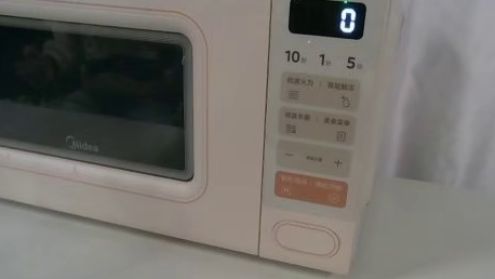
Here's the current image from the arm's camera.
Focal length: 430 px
Find the true width of the display near (332, 18). In centimetres, please. No need to be exact. Say it as you would aloud.

Two centimetres

Could you tell me how long the button near (316, 240) is in the real world (centimetres)? No need to be exact. Say it as you would aloud.

Six centimetres

Given the button near (316, 240) and the display near (332, 18), return the one farther from the camera.

The button

